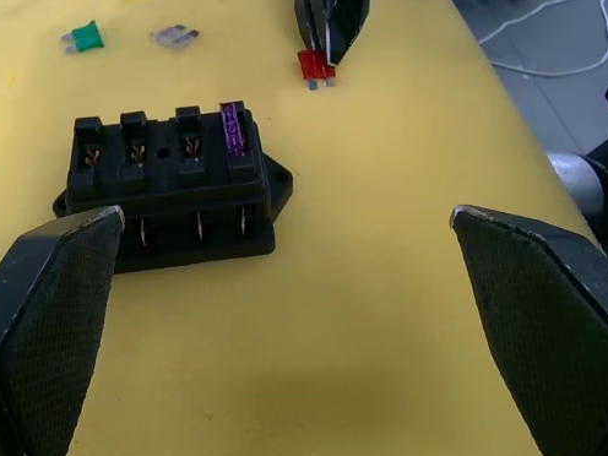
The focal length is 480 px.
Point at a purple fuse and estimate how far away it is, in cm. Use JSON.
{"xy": [233, 135], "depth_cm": 14.6}
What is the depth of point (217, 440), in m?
0.122
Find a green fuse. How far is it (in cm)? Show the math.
Location: (86, 37)
Opposite edges: (67, 45), (98, 33)
Size in the image = √((98 - 67)² + (45 - 33)²) = 33 px
Real size ≈ 1.6 cm
Depth = focal length · real size / size in the image = 480 · 1.6 / 33 = 23.3 cm
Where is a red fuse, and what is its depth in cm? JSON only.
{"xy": [314, 65], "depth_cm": 20.8}
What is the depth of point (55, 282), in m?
0.068
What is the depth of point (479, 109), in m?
0.198
